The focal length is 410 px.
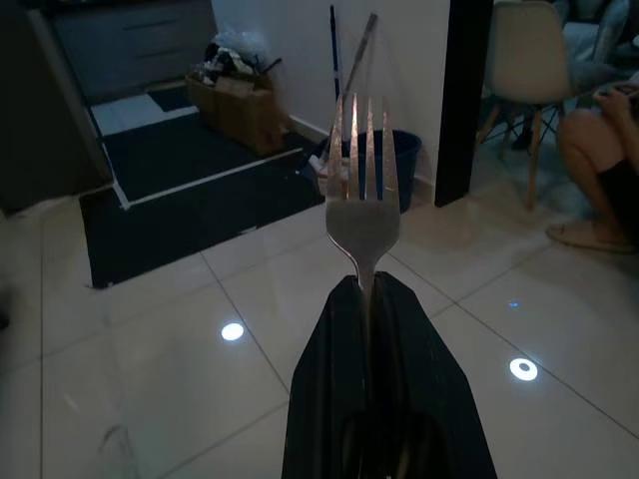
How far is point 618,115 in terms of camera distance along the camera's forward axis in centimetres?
110.6

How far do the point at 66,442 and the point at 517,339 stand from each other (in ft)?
3.586

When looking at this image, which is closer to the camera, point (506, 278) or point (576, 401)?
point (576, 401)

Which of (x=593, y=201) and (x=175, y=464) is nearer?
(x=175, y=464)

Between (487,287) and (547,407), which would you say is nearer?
(547,407)

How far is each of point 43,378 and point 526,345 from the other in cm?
124.5

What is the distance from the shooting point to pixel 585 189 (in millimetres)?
1225

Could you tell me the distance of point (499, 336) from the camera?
1029mm

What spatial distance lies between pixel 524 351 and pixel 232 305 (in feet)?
2.616

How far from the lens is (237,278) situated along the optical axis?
51.89 inches

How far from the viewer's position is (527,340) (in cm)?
101.4

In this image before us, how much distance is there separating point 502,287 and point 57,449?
118.6 cm

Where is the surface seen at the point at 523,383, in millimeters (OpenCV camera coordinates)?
(464, 341, 925)

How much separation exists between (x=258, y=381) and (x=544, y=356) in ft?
2.274

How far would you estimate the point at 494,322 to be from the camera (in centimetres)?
106.5

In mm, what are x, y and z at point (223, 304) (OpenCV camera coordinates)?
(-291, 212, 1224)

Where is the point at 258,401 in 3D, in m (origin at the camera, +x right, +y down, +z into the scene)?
(-0.145, 0.391, 0.950)

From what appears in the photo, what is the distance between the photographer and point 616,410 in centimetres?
86.4

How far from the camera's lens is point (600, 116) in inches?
45.13

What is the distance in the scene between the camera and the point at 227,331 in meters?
1.135

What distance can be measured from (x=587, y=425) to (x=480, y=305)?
35.7 centimetres
